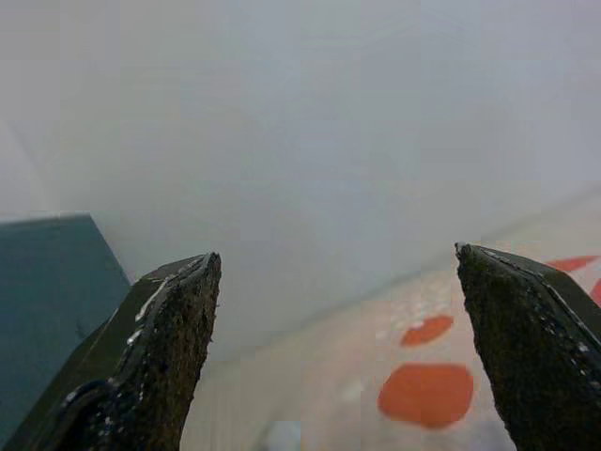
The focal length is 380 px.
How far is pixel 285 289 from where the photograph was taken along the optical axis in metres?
0.88

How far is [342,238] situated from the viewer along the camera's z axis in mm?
877

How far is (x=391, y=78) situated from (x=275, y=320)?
0.60 metres

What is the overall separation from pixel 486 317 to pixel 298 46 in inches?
33.38

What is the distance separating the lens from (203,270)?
0.09 m

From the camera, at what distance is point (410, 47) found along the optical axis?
846 millimetres

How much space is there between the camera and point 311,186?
862 millimetres

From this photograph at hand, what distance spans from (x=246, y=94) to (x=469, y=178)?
1.758ft

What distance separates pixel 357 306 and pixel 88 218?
0.62 metres

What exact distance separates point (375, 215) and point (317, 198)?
13.6 centimetres

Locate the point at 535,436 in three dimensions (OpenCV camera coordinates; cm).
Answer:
(4.3, 3.8, 7.2)

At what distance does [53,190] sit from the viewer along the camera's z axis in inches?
32.77

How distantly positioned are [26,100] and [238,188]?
0.48m

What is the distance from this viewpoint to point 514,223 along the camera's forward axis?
900 millimetres

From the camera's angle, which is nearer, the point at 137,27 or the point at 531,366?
the point at 531,366

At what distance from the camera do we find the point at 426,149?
872 millimetres

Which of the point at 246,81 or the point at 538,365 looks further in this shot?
the point at 246,81

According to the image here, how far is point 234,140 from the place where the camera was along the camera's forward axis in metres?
0.84

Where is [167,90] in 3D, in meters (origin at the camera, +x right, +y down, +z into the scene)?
(-0.290, -0.297, 0.819)

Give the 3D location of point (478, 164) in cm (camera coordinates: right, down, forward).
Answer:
(40.3, -14.8, 88.2)

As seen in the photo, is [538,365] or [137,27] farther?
[137,27]
